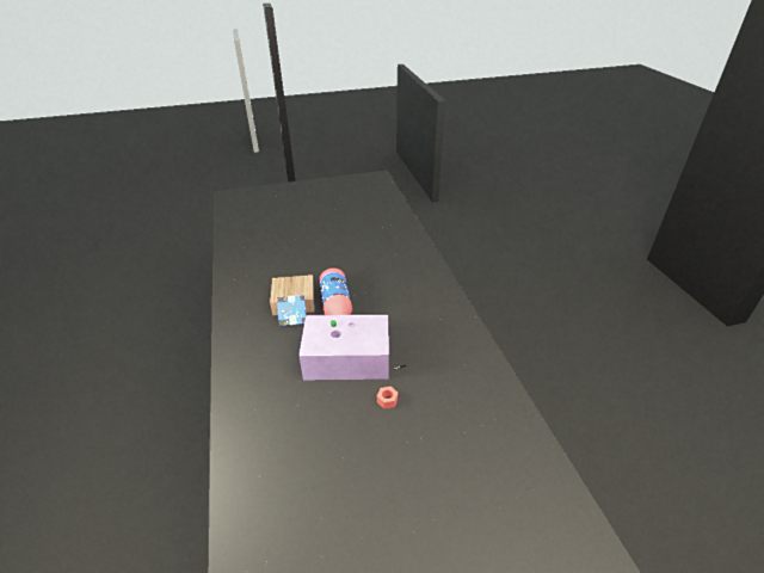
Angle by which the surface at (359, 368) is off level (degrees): 90 degrees
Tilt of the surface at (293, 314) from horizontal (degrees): 46 degrees
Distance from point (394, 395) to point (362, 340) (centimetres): 13.9 cm
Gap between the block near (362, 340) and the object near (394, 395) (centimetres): 3.9 cm
